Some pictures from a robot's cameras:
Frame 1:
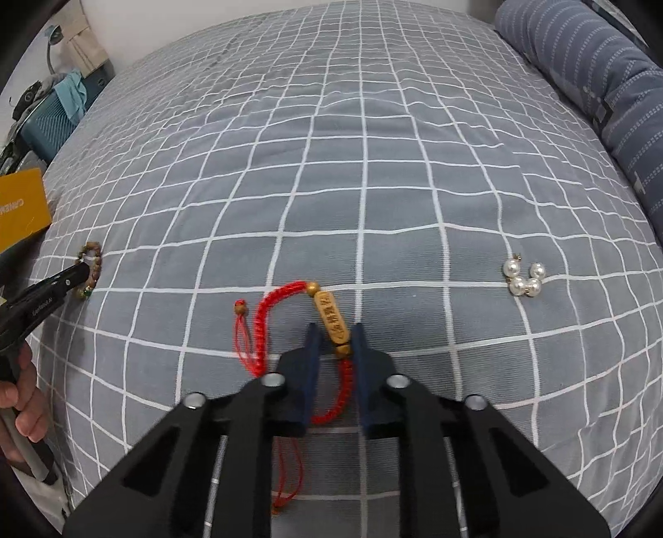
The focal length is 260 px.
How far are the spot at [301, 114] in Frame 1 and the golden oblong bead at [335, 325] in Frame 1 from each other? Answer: ~8.7 in
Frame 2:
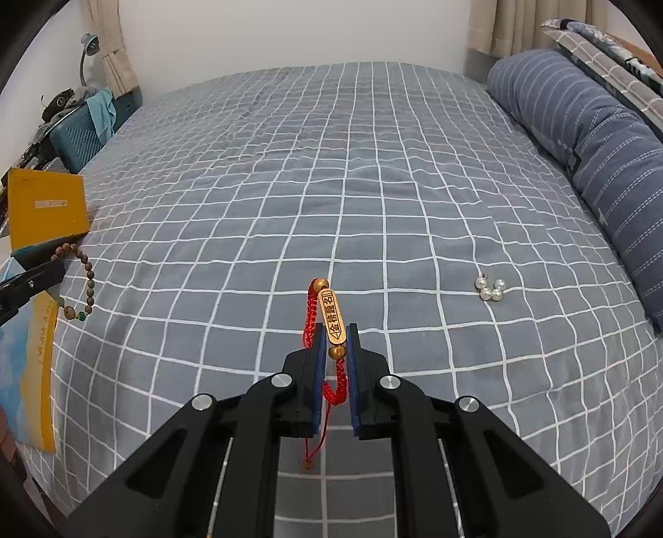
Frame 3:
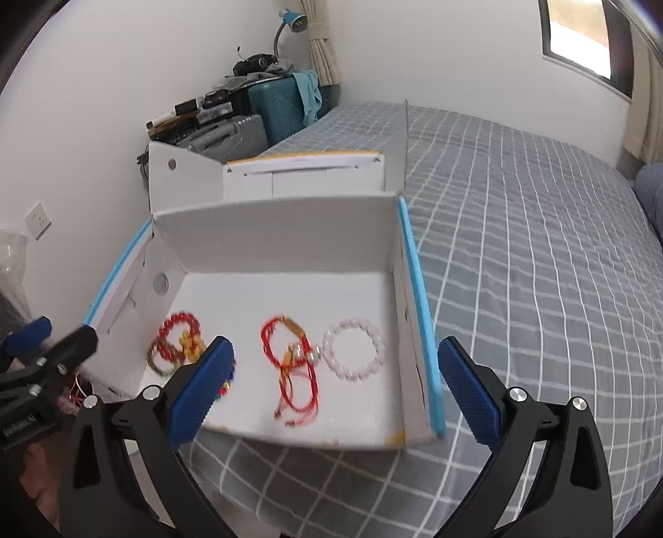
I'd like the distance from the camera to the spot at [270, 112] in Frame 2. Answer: I'd say 20.9 in.
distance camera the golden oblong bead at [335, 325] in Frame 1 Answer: Somewhere near 4.6 in.
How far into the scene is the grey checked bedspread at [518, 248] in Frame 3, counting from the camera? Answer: The depth is 14.1 in.
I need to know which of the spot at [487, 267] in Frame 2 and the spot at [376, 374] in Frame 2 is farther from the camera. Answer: The more distant is the spot at [487, 267] in Frame 2.
